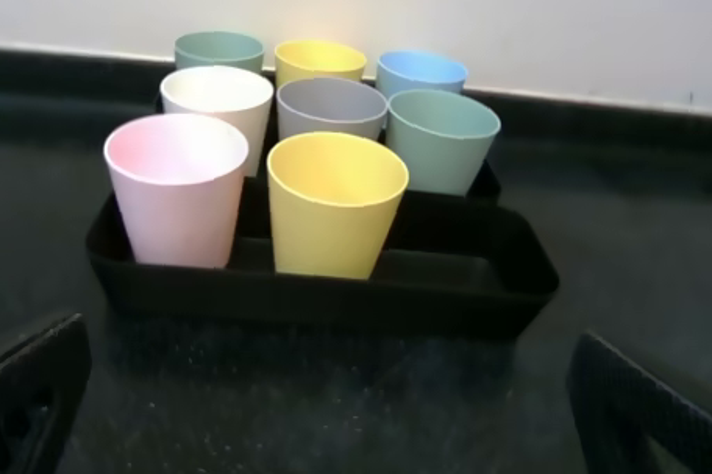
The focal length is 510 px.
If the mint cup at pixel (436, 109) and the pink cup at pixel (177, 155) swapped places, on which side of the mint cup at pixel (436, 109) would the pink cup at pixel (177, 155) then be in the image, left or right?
Right
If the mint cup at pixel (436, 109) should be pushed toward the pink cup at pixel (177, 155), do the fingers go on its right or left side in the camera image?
Right
